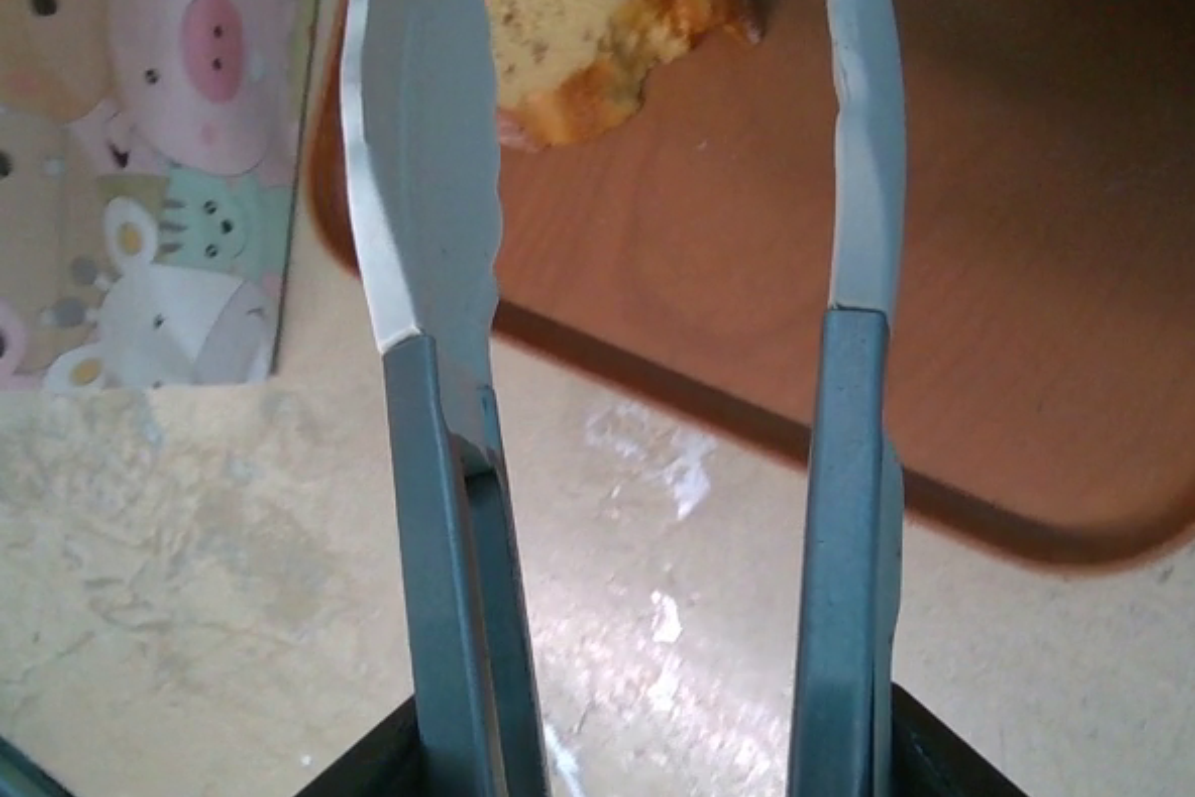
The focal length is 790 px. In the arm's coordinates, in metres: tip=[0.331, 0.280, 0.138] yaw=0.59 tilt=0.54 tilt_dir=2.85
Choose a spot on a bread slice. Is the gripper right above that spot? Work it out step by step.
Bread slice: pixel (580, 39)
Going straight down, the gripper lands at: (826, 539)
Error right in the picture: about -0.057 m
Error up in the picture: about 0.129 m
Picture right, in the arm's axes = (cos(yaw), sin(yaw)) = (cos(0.59), sin(0.59)) = (0.831, 0.556)
Picture up, in the arm's axes = (-sin(yaw), cos(yaw)) = (-0.556, 0.831)
Move = error right * picture right + error up * picture up = -0.057 * (0.831, 0.556) + 0.129 * (-0.556, 0.831) = (-0.119, 0.076) m
New position = tip + move = (0.331, 0.280) + (-0.119, 0.076) = (0.212, 0.356) m
Distance to move = sqrt((-0.119)^2 + 0.076^2) = 0.141 m
Lined up (within 0.02 m)? 0.141 >= 0.02, so no
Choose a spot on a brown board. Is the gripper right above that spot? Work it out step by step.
Brown board: pixel (1093, 366)
Going straight down, the gripper lands at: (826, 539)
Error right in the picture: about 0.062 m
Error up in the picture: about 0.045 m
Picture right, in the arm's axes = (cos(yaw), sin(yaw)) = (cos(0.59), sin(0.59)) = (0.831, 0.556)
Picture up, in the arm's axes = (-sin(yaw), cos(yaw)) = (-0.556, 0.831)
Move = error right * picture right + error up * picture up = 0.062 * (0.831, 0.556) + 0.045 * (-0.556, 0.831) = (0.027, 0.072) m
New position = tip + move = (0.331, 0.280) + (0.027, 0.072) = (0.358, 0.352) m
Distance to move = sqrt(0.027^2 + 0.072^2) = 0.077 m
Lined up (within 0.02 m)? 0.077 >= 0.02, so no
